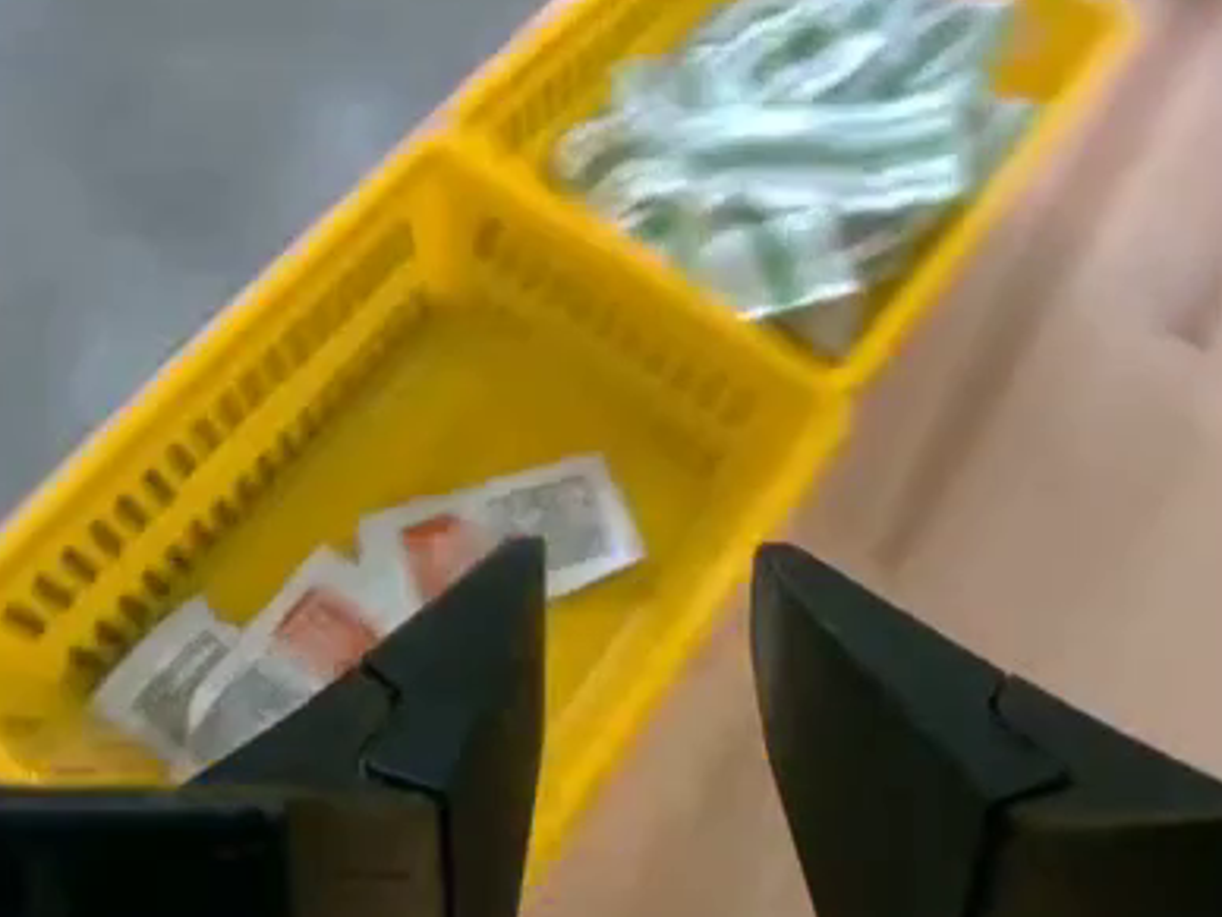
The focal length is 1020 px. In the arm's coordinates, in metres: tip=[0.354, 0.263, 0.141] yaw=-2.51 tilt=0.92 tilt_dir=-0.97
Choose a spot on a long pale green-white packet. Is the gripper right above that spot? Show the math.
Long pale green-white packet: at (788, 146)
Going straight down, the gripper lands at: (605, 786)
Gap right in the picture ≈ 0.046 m
Gap up in the picture ≈ 0.148 m
Picture right, in the arm's axes = (cos(yaw), sin(yaw)) = (cos(-2.51), sin(-2.51)) = (-0.807, -0.590)
Picture up, in the arm's axes = (-sin(yaw), cos(yaw)) = (0.590, -0.807)
Move = gap right * picture right + gap up * picture up = 0.046 * (-0.807, -0.590) + 0.148 * (0.590, -0.807) = (0.050, -0.147) m
Target = tip + move = (0.354, 0.263) + (0.050, -0.147) = (0.404, 0.116) m
Distance to move = sqrt(0.050^2 + (-0.147)^2) = 0.155 m
Lined up (within 0.02 m)? 0.155 >= 0.02, so no
